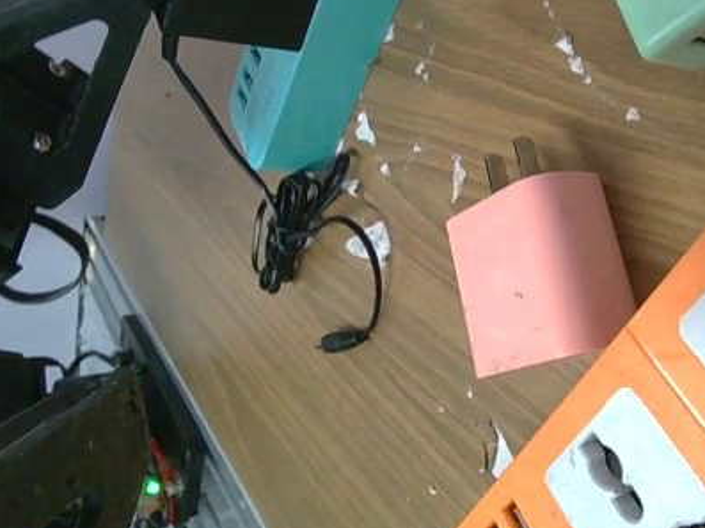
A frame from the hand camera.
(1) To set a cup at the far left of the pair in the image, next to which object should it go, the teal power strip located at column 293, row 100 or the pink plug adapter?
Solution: The teal power strip.
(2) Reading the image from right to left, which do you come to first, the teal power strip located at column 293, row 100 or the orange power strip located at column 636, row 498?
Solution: The orange power strip.
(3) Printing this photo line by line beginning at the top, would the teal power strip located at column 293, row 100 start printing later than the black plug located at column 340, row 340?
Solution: No.
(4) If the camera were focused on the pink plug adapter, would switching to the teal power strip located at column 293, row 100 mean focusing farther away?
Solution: Yes.
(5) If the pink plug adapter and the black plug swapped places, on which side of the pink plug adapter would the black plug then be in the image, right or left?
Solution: Right.
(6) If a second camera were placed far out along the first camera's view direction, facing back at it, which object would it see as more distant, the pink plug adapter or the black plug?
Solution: The pink plug adapter.
